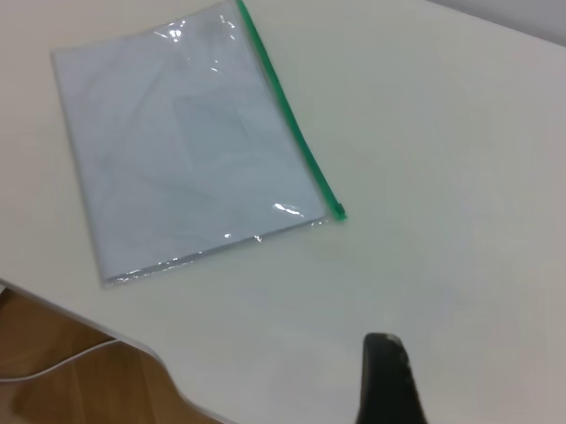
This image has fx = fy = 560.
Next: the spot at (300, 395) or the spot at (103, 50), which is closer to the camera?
spot at (300, 395)
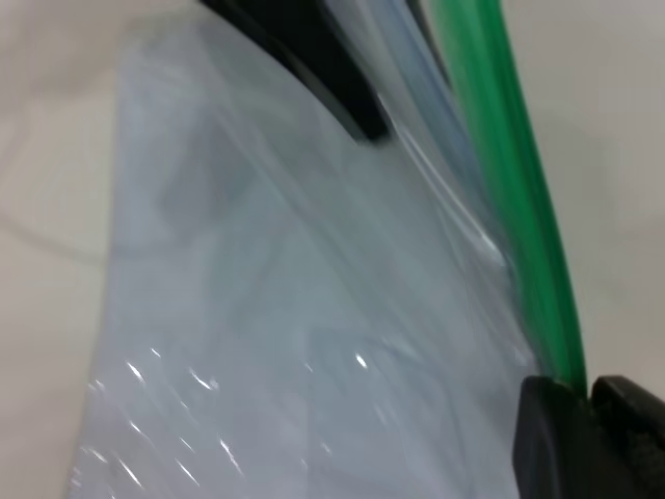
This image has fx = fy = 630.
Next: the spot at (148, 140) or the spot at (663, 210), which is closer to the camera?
spot at (663, 210)
